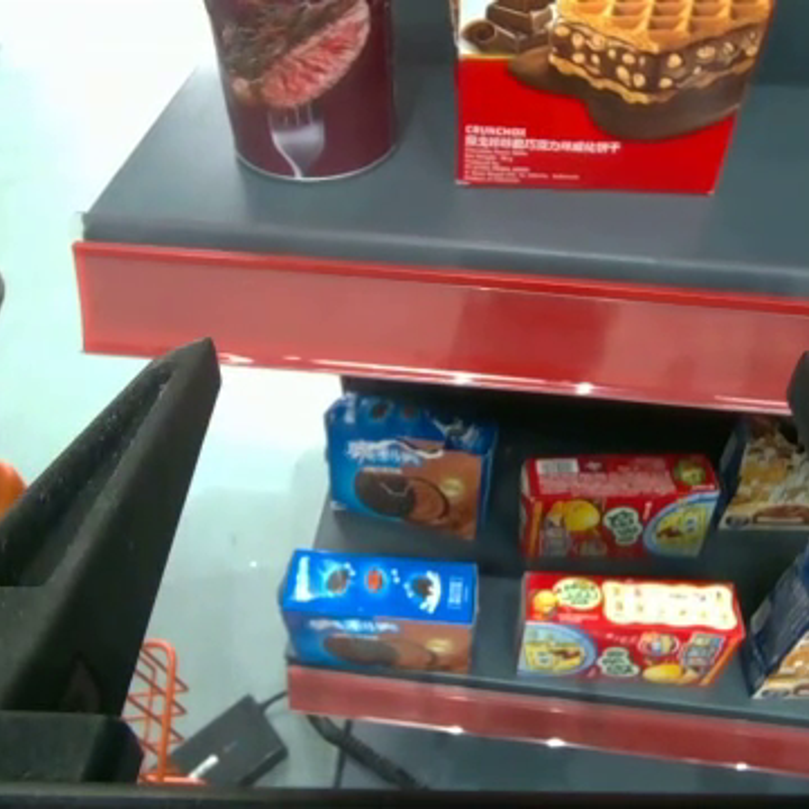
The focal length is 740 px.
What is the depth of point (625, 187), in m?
0.27
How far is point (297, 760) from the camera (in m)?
0.97
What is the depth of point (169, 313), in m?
0.26
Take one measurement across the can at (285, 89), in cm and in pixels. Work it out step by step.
Actual size ≈ 5.9 cm
Edge pixels: (225, 92), (391, 84)
Apparent size = √((391 - 225)² + (92 - 84)²) = 166 px
